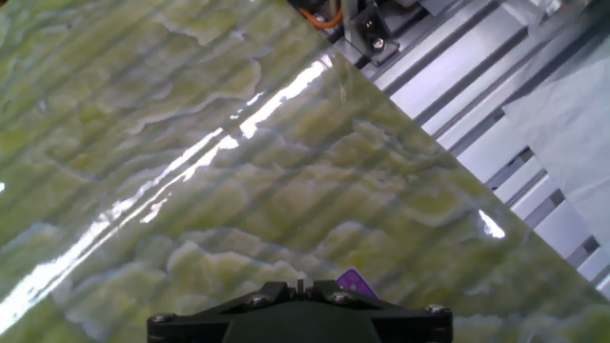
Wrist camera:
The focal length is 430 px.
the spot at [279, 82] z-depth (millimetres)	407
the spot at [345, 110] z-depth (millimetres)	387
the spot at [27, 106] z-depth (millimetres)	442
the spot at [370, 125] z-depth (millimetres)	379
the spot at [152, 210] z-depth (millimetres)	384
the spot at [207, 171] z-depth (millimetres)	388
